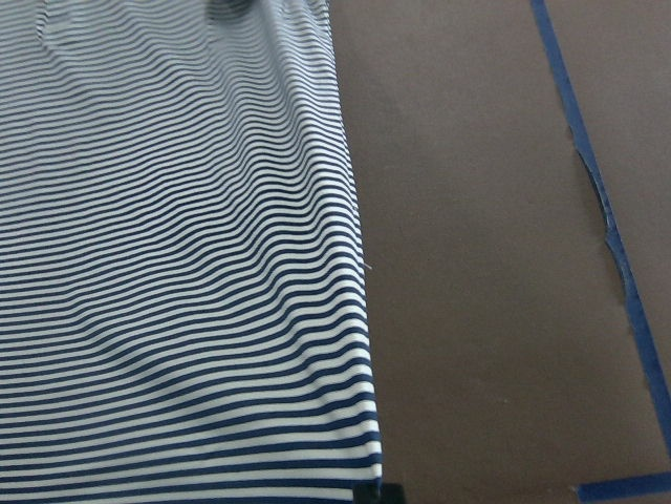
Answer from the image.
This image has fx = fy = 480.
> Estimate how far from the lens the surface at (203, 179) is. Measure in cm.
32.0cm
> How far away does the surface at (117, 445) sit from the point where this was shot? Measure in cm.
24.4cm
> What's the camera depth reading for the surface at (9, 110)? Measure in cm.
37.0cm
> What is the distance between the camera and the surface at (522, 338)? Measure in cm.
29.8cm
